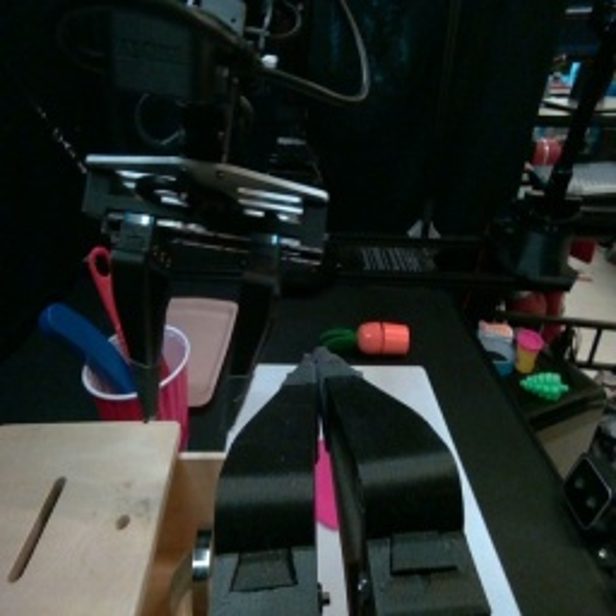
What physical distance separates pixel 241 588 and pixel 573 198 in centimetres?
76.6

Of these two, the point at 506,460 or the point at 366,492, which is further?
the point at 506,460

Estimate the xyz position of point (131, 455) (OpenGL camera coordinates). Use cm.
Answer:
(-11.2, -7.0, -23.7)

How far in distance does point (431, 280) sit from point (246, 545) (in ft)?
1.993

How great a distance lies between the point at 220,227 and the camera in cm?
21.8

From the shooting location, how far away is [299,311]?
1.864 ft

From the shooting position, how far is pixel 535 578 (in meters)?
0.293

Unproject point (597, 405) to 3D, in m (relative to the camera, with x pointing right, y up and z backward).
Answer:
(0.516, -0.129, -0.662)

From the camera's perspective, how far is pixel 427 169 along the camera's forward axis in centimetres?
73.5

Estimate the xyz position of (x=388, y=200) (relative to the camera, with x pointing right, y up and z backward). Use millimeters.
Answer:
(163, 165, -763)

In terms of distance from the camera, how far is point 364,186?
0.757m

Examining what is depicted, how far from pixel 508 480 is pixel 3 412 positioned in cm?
53.6

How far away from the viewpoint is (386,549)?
0.233 ft

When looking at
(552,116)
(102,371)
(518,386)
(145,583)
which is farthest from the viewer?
(552,116)

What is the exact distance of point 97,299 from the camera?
0.587m

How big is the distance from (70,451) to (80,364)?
0.273m

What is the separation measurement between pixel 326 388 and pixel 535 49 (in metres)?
0.777

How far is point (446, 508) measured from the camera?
72 mm

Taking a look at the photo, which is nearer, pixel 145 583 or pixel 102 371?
pixel 145 583

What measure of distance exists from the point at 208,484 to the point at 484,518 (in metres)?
0.241

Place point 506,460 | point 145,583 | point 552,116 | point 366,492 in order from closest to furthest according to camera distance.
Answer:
1. point 366,492
2. point 145,583
3. point 506,460
4. point 552,116

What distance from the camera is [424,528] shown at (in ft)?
0.234

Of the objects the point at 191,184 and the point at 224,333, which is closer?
the point at 191,184
